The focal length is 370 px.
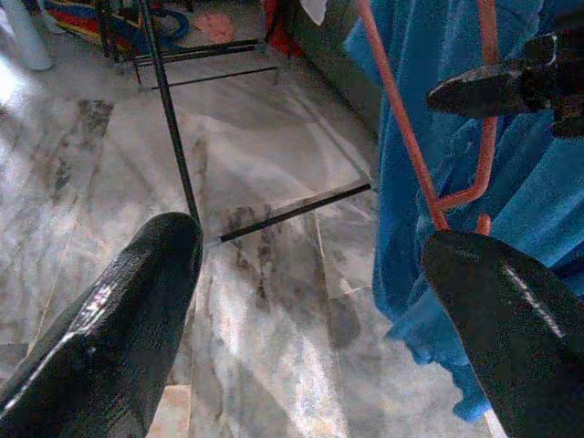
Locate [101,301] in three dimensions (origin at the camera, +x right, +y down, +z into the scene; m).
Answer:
(-0.032, 0.014, 0.061)

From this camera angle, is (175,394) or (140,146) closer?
(175,394)

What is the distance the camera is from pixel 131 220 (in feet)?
2.973

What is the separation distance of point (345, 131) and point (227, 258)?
25.02 inches

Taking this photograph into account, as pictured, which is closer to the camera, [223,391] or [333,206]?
[223,391]

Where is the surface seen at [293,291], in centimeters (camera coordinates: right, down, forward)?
(-0.5, 17.2, 88.2)

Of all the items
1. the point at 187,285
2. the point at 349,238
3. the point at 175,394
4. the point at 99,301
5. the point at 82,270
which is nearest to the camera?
the point at 99,301

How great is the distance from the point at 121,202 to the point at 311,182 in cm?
51.5

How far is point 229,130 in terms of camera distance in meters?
1.151

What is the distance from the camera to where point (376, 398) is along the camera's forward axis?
2.534ft

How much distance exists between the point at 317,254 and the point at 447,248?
0.872m

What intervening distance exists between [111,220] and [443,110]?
862 millimetres

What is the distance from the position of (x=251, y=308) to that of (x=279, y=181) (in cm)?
39.6

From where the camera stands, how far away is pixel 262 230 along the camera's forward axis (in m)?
0.963

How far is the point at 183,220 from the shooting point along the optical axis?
0.091 m

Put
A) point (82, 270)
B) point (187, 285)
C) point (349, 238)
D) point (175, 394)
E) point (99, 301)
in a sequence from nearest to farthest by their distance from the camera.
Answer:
point (99, 301) < point (187, 285) < point (175, 394) < point (82, 270) < point (349, 238)

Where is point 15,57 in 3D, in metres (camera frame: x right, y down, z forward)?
(-0.869, -0.504, 1.149)

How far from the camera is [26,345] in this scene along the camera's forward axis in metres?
0.710

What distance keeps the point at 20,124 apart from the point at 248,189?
64.6 centimetres

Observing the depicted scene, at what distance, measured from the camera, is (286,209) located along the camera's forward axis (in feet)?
3.335

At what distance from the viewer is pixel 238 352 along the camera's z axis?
2.541 feet

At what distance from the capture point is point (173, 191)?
97.9 centimetres

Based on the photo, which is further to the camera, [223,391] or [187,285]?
[223,391]
